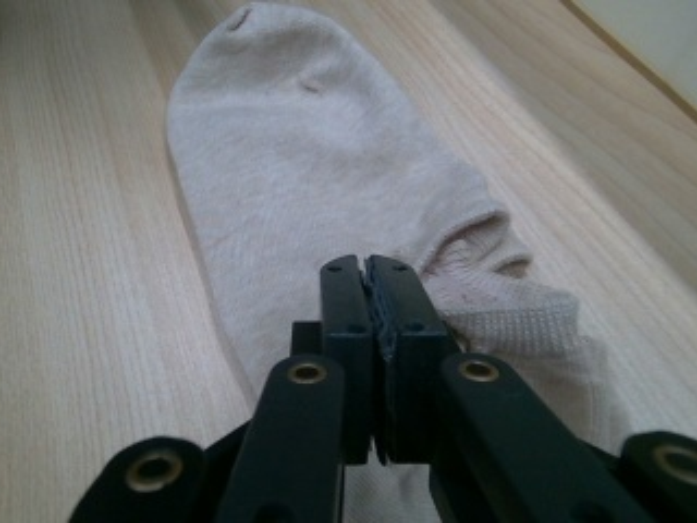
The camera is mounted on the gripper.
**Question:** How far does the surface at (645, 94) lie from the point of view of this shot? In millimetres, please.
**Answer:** 165 millimetres.

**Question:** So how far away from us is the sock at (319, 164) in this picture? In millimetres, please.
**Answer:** 161 millimetres.

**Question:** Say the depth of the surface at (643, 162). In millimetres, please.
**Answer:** 153 millimetres.

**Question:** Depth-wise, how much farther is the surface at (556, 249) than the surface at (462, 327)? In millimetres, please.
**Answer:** 40 millimetres.

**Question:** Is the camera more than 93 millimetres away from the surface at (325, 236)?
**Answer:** Yes.

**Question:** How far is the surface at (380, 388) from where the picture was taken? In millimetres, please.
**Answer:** 76 millimetres.

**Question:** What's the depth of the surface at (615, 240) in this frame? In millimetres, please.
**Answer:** 141 millimetres.

